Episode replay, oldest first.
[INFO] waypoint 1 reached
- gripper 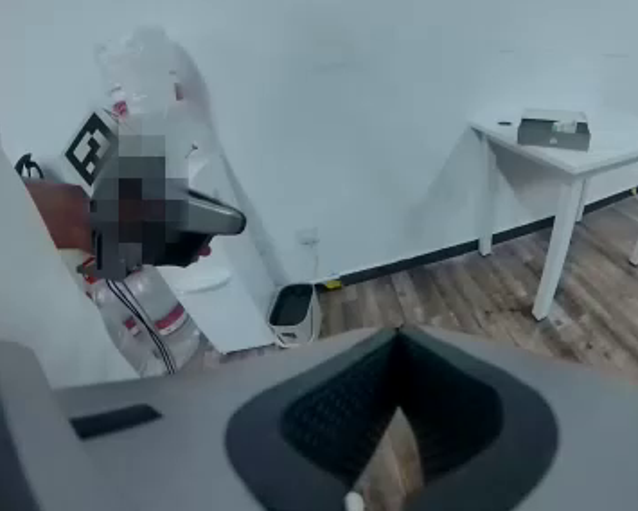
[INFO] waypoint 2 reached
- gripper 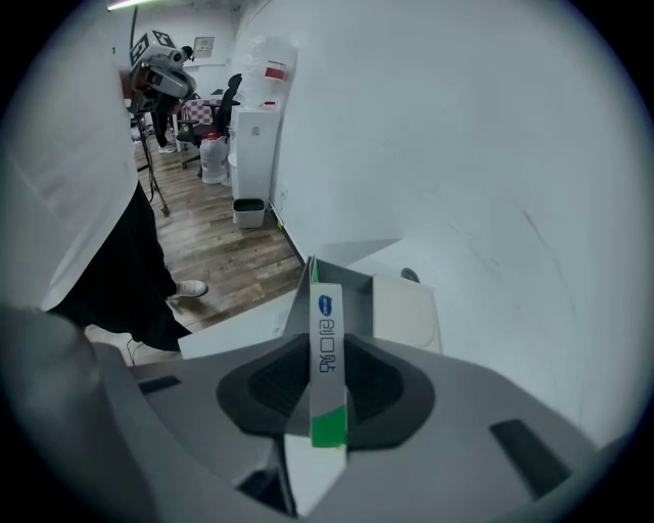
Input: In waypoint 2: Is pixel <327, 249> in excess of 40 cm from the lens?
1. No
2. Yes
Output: 2
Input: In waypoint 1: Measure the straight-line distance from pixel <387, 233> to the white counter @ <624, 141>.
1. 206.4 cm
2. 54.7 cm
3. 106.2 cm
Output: 3
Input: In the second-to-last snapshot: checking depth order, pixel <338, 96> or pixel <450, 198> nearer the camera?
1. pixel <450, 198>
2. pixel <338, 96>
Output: 2
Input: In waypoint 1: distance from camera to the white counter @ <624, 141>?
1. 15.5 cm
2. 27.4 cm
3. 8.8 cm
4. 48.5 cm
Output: 4
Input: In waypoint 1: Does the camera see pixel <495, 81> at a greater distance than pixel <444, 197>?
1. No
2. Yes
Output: 1
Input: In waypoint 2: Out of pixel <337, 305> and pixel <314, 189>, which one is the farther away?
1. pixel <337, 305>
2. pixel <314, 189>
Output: 2
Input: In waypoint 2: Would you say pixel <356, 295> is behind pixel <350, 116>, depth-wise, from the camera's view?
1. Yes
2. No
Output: 2
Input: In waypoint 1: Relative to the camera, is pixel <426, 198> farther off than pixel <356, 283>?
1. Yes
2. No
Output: 2
